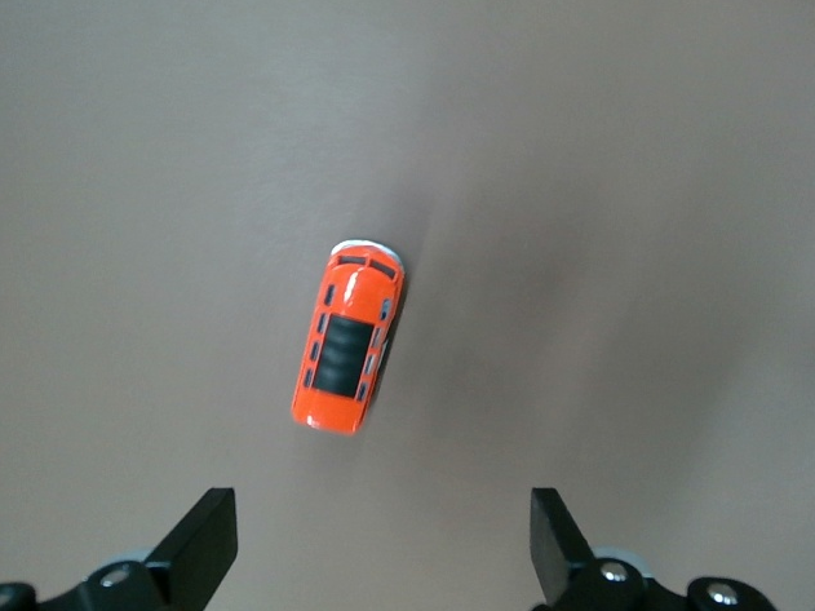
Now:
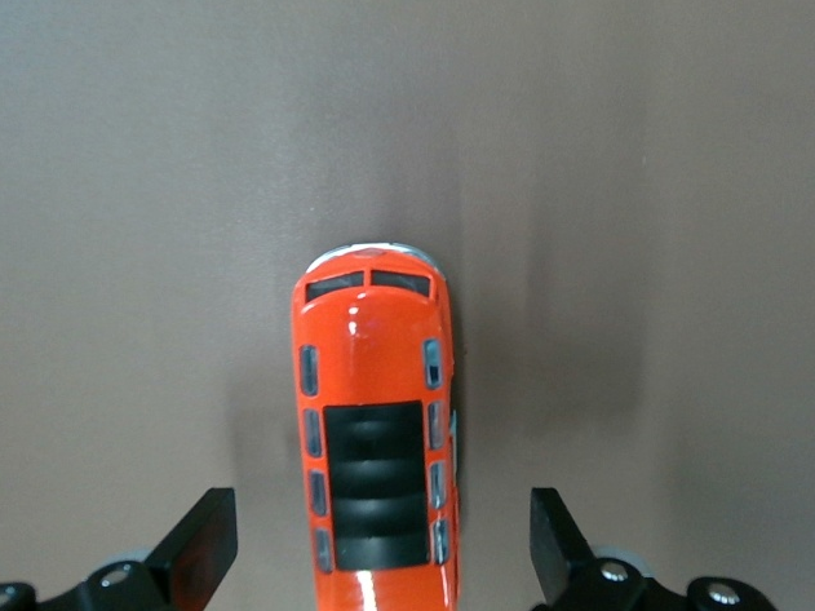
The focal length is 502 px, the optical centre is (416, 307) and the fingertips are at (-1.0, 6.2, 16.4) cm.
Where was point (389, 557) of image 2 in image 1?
[337, 389]
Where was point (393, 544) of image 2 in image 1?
[340, 383]
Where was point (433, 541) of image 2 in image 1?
[358, 390]
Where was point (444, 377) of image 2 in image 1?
[388, 318]
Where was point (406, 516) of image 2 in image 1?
[351, 373]
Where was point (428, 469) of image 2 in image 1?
[367, 355]
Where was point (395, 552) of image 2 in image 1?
[340, 387]
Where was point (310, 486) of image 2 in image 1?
[311, 346]
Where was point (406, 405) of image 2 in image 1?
[367, 324]
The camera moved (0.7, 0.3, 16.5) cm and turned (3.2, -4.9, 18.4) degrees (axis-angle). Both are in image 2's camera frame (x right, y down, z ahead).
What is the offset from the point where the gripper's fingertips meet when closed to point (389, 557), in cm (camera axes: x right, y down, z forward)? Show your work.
Match in image 1: (337, 389)
Lens distortion: small
With the camera's turn undone = (337, 389) rotated by (-3.2, 4.9, -18.4) degrees = (414, 431)
Parallax in y = 431 − 557 = -126 px
Pixels from centre = 431 − 307 = 124 px
Depth = (focal length × move down − pixels from centre × move ahead) / parallax = (502 × 0.3 − 124 × 16.5) / (-126) = (150.6 − 2046) / (-126) = -1895.4 / (-126) = 15.0 cm
Right of the camera = (x − centre x) × depth / focal length = (389 − 416) × 15.0 / 502 = -0.8 cm
Down from the camera = (y − centre y) × depth / focal length = (557 − 307) × 15.0 / 502 = 7.5 cm
Offset = (right, down, depth) − fingertips = (-0.8, 7.5, 15.0) − (-1.0, 6.2, 16.4) = (0.2, 1.3, -1.4) cm
Between the fingers? maybe
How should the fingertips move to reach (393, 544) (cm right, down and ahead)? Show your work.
Match in image 1: (340, 383)
Lens distortion: small
With the camera's turn undone = (340, 383) rotated by (-3.2, 4.9, -18.4) degrees = (415, 424)
Parallax in y = 424 − 544 = -120 px
Pixels from centre = 424 − 307 = 117 px
Depth = (focal length × move down − pixels from centre × move ahead) / parallax = (502 × 0.3 − 117 × 16.5) / (-120) = (150.6 − 1930.5) / (-120) = -1779.9 / (-120) = 14.8 cm
Right of the camera = (x − centre x) × depth / focal length = (393 − 416) × 14.8 / 502 = -0.7 cm
Down from the camera = (y − centre y) × depth / focal length = (544 − 307) × 14.8 / 502 = 7.0 cm
Offset = (right, down, depth) − fingertips = (-0.7, 7.0, 14.8) − (-1.0, 6.2, 16.4) = (0.3, 0.8, -1.6) cm
Between the fingers? yes
